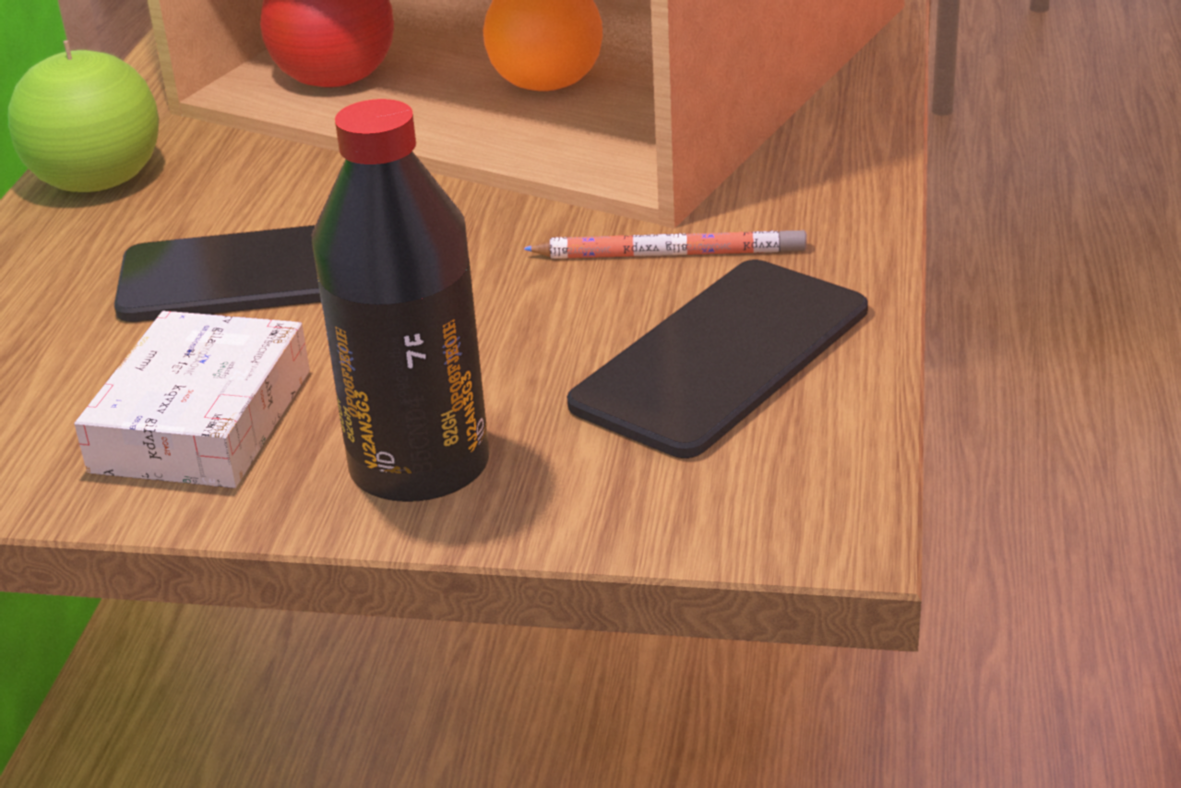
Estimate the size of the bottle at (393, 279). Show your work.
Physical size: about 16.9 cm
Edges: (373, 99), (418, 501)
Apparent size = sqrt((418 - 373)^2 + (501 - 99)^2) = 405 px
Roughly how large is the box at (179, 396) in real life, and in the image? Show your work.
Physical size: about 8.0 cm
Edges: (102, 388), (286, 407)
Apparent size = sqrt((286 - 102)^2 + (407 - 388)^2) = 185 px
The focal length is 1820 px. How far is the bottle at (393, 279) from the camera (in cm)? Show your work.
Depth = focal length * physical size / apparent size = 1820 * 16.9 / 405 = 75.9 cm
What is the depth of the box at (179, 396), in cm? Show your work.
Depth = focal length * physical size / apparent size = 1820 * 8.0 / 185 = 78.7 cm
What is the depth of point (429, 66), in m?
1.11
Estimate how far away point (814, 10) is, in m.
1.04
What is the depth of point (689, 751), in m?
1.48
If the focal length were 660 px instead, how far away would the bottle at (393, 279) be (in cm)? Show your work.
Depth = focal length * physical size / apparent size = 660 * 16.9 / 405 = 27.5 cm
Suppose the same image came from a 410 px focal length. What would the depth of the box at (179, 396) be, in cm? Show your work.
Depth = focal length * physical size / apparent size = 410 * 8.0 / 185 = 17.7 cm
